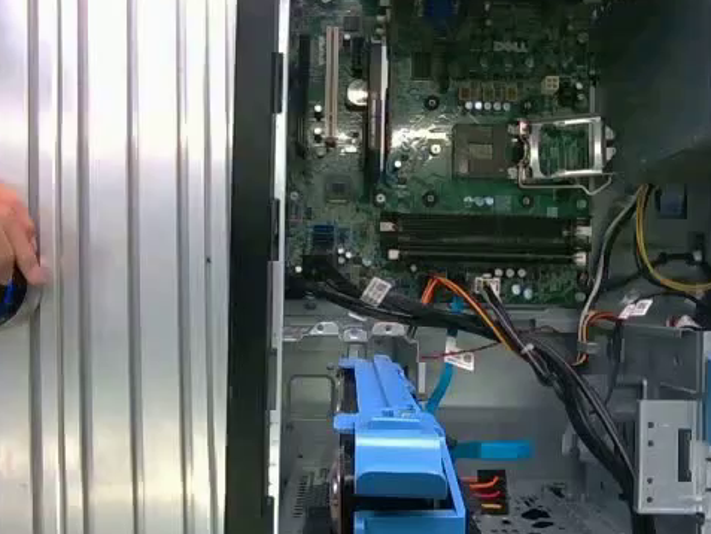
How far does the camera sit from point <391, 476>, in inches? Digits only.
4.4
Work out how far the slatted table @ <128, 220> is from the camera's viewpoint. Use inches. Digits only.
18.7
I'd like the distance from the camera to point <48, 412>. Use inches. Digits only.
18.2
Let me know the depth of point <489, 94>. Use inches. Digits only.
18.4
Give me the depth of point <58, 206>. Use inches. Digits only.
18.5
